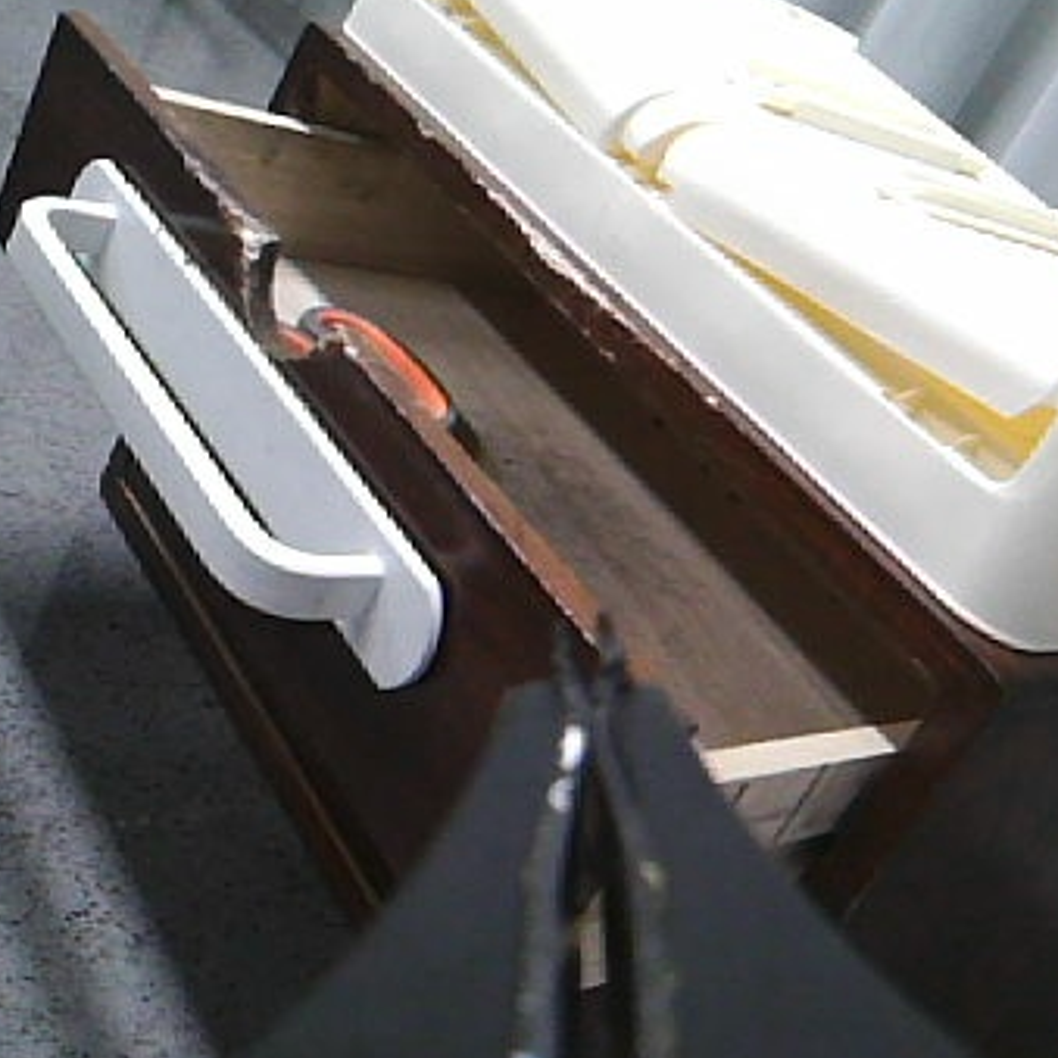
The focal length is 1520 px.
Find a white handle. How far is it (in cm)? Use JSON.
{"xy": [166, 301], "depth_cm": 40.3}
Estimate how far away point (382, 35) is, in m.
0.518
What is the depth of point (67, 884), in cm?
43.2
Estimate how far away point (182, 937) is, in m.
0.436
